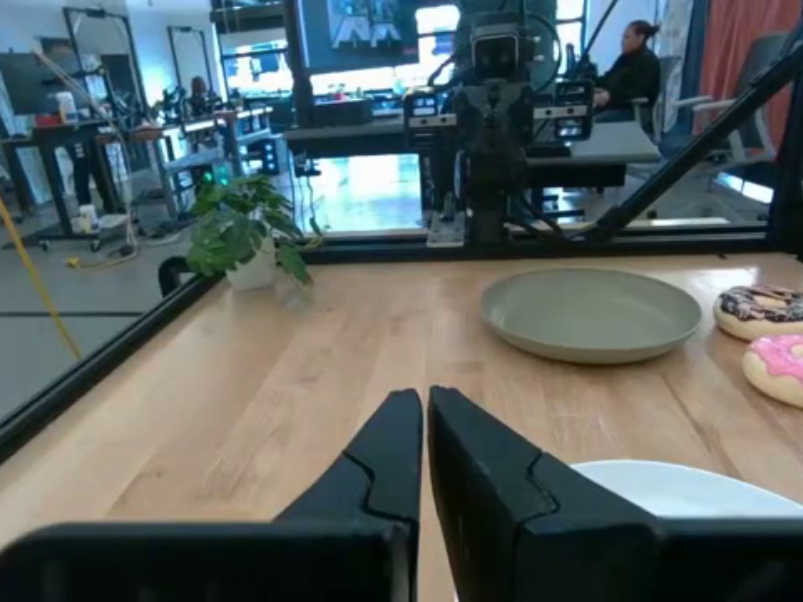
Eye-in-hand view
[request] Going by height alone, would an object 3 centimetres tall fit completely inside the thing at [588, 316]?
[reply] No.
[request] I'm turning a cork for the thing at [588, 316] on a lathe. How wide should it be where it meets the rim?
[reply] 18 centimetres.
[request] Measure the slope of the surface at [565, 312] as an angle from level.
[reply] 6°.
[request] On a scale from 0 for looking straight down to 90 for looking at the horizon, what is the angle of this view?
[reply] 68°.
